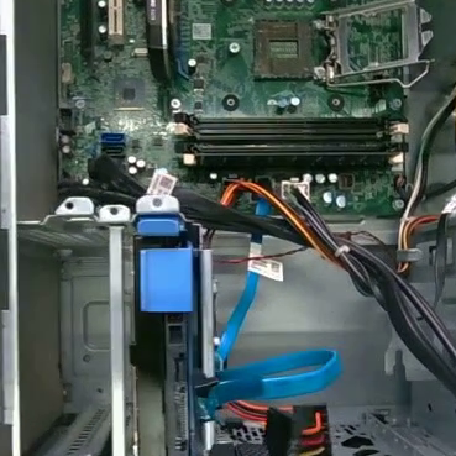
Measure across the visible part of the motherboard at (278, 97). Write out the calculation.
Real size: about 24.3 cm
Endpoints: (61, 97), (404, 97)
Size in pixels = 404 - 61 = 343 px
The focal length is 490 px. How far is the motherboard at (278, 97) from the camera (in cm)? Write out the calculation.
Distance = focal length * real size / size in pixels = 490 * 24.3 / 343 = 34.7 cm
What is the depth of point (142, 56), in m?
0.344
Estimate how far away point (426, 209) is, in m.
0.356
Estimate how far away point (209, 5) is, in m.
0.346
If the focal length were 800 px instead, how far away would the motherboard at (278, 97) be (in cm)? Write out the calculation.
Distance = focal length * real size / size in pixels = 800 * 24.3 / 343 = 56.7 cm
